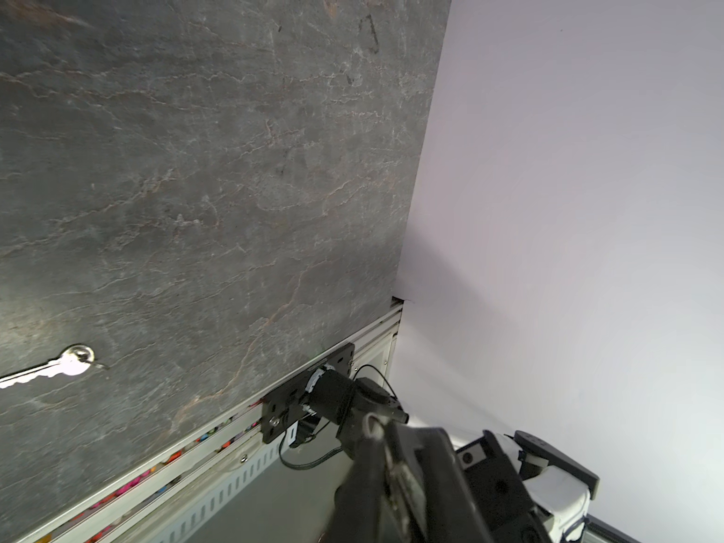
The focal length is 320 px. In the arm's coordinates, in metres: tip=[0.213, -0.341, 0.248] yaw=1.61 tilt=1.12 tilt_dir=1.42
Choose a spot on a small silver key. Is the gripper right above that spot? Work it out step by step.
Small silver key: at (78, 357)
Where the gripper would land: (18, 257)
Offset right in the picture ≈ -0.007 m, after correcting for the viewing angle (in raw pixels, the point is right of the landing spot)
Offset up in the picture ≈ -0.070 m
Picture right, in the arm's axes = (cos(yaw), sin(yaw)) = (cos(1.61), sin(1.61)) = (-0.039, 0.999)
Picture up, in the arm's axes = (-sin(yaw), cos(yaw)) = (-0.999, -0.039)
Move = offset right × picture right + offset up × picture up = -0.007 × (-0.039, 0.999) + (-0.070) × (-0.999, -0.039) = (0.070, -0.004) m
Target = tip + move = (0.213, -0.341) + (0.070, -0.004) = (0.283, -0.345) m
Distance to move = √(0.070² + (-0.004)²) = 0.070 m
Lined up (within 0.02 m)? 0.070 ≥ 0.02, so no
